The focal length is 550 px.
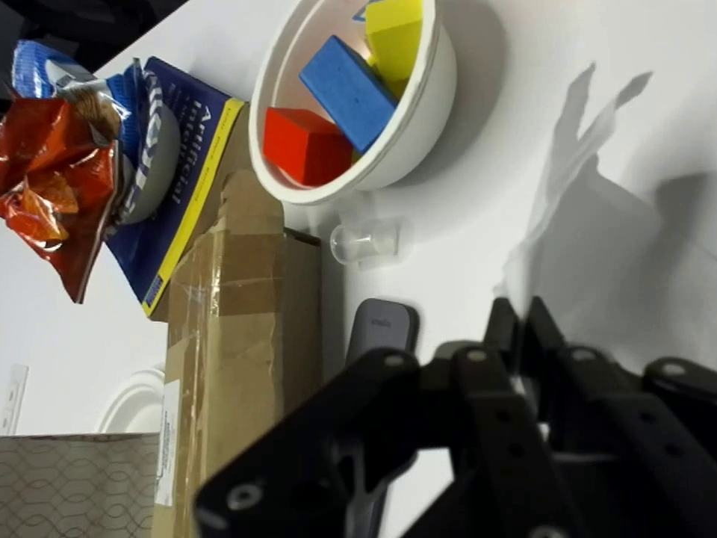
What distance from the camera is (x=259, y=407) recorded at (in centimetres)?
29.9

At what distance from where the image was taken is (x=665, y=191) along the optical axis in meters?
0.22

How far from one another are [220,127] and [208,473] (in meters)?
0.26

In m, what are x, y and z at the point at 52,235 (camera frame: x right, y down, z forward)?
(-0.229, -0.026, 0.435)

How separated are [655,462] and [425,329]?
21.7 cm

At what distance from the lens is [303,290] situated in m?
0.36

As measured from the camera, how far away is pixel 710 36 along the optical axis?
21.4cm

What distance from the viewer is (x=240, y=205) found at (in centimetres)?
33.4

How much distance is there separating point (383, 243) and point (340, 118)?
0.08 meters

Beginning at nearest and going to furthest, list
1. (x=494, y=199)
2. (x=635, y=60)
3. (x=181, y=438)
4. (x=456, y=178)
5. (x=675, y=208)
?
(x=675, y=208), (x=635, y=60), (x=494, y=199), (x=456, y=178), (x=181, y=438)

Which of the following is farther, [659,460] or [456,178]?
[456,178]

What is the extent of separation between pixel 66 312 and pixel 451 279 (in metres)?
0.65

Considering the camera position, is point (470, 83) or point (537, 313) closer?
point (537, 313)

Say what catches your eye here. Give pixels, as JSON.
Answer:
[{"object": "tissue", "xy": [577, 232]}, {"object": "clear cap", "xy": [363, 240]}]

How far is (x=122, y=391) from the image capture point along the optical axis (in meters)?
0.53

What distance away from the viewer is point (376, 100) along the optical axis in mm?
274

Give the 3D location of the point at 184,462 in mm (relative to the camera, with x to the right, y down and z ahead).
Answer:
(-99, 112, 327)

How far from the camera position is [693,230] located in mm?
206
